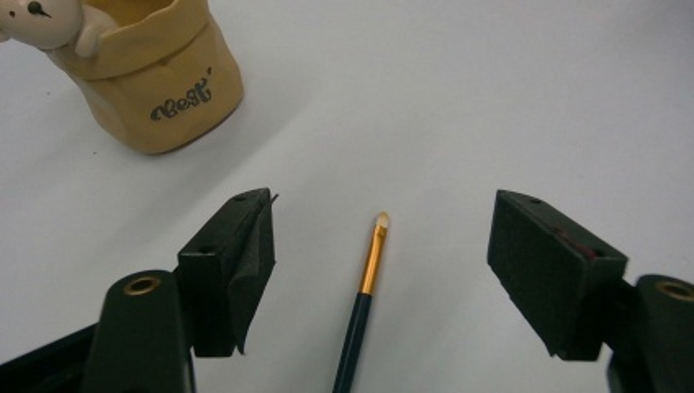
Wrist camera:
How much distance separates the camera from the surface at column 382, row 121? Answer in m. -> 0.21
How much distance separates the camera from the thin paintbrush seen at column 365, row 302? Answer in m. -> 0.16
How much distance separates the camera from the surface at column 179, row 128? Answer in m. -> 0.20
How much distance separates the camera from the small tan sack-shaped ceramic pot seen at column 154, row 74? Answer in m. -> 0.16
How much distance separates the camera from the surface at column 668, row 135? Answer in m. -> 0.20
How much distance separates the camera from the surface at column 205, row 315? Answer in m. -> 0.07
